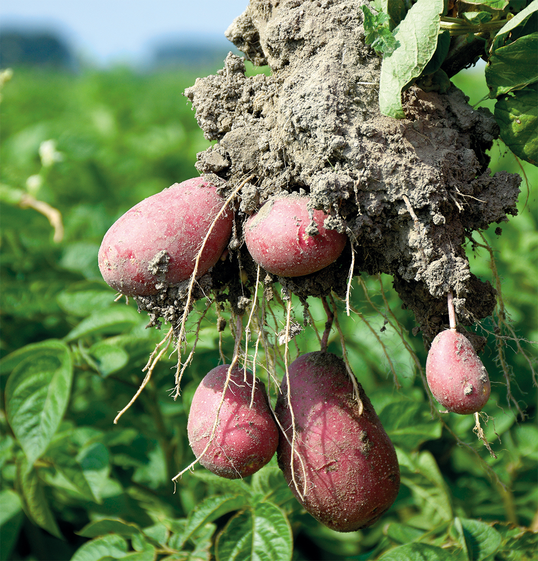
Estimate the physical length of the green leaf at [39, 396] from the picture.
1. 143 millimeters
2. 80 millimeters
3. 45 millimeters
2.
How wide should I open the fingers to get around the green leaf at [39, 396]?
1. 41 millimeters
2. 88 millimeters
1.
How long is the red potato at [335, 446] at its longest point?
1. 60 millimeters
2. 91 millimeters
2.
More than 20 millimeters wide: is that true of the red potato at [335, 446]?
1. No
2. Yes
2.
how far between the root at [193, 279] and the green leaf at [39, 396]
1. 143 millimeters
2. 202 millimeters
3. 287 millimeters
2.
